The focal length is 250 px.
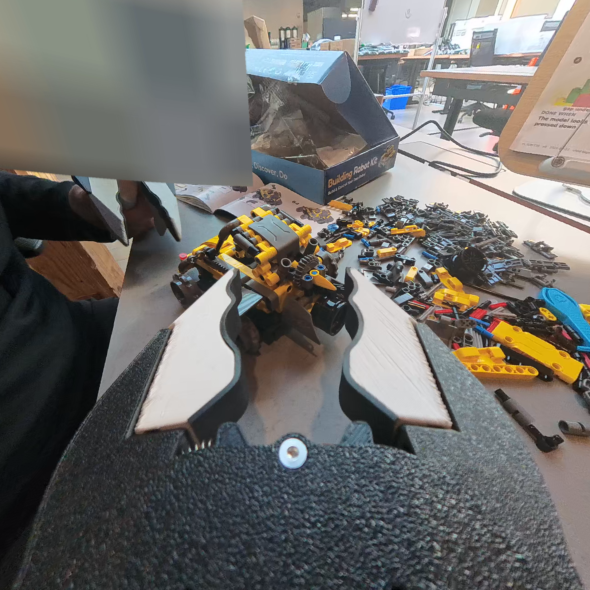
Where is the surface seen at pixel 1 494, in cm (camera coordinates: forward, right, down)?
(20.2, -24.0, 16.3)

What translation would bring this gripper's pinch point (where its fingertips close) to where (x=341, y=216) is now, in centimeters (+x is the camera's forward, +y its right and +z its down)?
(22.9, 7.2, -10.7)

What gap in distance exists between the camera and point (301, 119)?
0.470 m

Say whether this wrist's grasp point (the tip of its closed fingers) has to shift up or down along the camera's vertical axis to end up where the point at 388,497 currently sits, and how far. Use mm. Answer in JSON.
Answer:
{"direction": "down", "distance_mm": 51}

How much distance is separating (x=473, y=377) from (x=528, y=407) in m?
0.158

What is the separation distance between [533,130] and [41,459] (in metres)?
0.672

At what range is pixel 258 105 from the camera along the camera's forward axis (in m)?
0.491

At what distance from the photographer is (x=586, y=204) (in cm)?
37.7

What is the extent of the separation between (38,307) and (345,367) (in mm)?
359

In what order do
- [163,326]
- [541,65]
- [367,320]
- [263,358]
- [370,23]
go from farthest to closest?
[370,23]
[541,65]
[163,326]
[263,358]
[367,320]

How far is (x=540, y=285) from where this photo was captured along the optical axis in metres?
0.259

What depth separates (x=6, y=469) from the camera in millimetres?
205

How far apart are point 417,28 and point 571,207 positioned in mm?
3214

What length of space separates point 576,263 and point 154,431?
427 mm

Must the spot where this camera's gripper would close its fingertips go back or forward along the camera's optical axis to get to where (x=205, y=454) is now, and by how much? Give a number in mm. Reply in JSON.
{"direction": "back", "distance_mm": 102}

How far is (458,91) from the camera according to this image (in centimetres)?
182.6

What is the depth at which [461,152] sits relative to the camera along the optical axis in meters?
0.593

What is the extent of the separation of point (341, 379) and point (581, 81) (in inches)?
19.16

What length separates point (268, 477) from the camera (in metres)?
0.048

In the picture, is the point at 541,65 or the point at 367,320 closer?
the point at 367,320

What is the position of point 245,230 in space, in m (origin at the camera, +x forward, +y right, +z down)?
(0.191, -0.038, -0.050)

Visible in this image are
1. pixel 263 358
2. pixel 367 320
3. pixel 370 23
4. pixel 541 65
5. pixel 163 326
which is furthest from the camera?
pixel 370 23

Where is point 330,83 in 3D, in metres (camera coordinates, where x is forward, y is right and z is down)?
(0.311, 0.045, -0.266)

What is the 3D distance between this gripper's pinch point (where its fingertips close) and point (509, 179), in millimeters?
549

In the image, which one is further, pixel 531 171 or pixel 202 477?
pixel 531 171

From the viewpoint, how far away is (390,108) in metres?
3.884

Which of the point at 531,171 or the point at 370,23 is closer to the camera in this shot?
the point at 531,171
